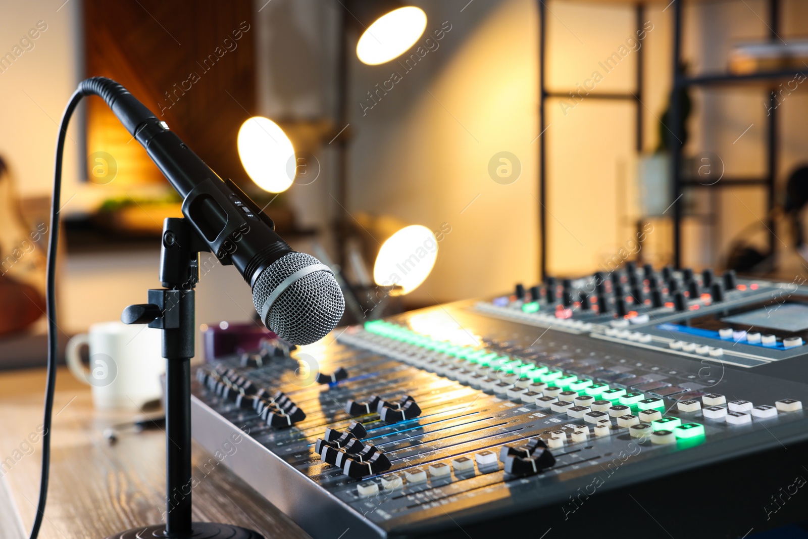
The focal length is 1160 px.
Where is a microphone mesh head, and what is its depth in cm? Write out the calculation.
Location: (300, 300)
Edge pixels: (268, 266), (330, 331)
Span in pixels = sqrt((330 - 268)**2 + (331 - 266)**2) = 90 px
Physical span ~ 5.6 cm
Distance = focal length * physical span / span in pixels = 1160 * 5.6 / 90 = 72.2 cm
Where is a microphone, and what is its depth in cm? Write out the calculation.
Location: (234, 227)
Edge pixels: (96, 77), (329, 331)
Span in pixels = sqrt((329 - 96)**2 + (331 - 77)**2) = 345 px
Physical span ~ 22.0 cm
Distance = focal length * physical span / span in pixels = 1160 * 22.0 / 345 = 74.0 cm
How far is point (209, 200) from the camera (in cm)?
74.9
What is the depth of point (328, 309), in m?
0.735
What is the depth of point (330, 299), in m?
0.735
